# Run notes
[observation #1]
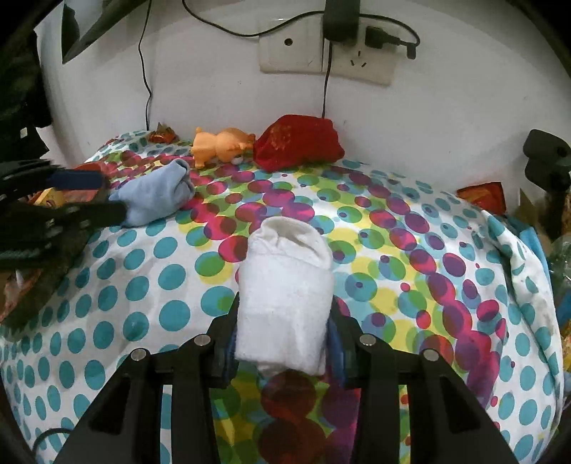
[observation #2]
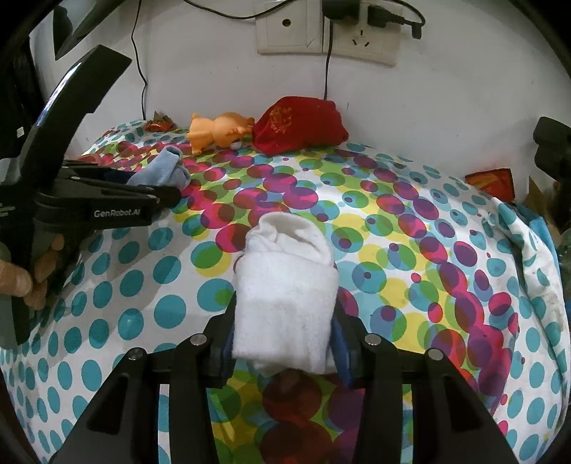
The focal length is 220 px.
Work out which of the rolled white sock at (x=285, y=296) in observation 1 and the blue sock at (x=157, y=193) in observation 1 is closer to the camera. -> rolled white sock
